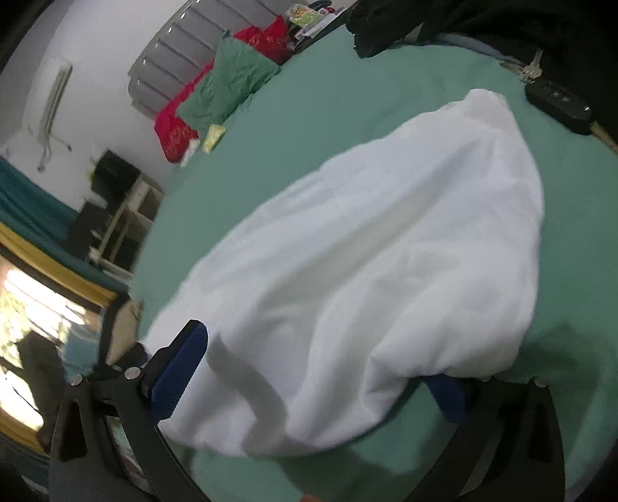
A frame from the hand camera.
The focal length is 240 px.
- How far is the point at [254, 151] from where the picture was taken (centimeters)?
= 38.3
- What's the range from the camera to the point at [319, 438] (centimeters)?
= 9.7
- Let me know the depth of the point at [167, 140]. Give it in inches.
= 47.4
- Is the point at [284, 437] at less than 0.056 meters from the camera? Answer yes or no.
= No.
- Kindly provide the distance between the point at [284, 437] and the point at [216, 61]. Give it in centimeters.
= 130.6
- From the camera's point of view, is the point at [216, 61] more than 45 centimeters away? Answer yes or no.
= Yes.
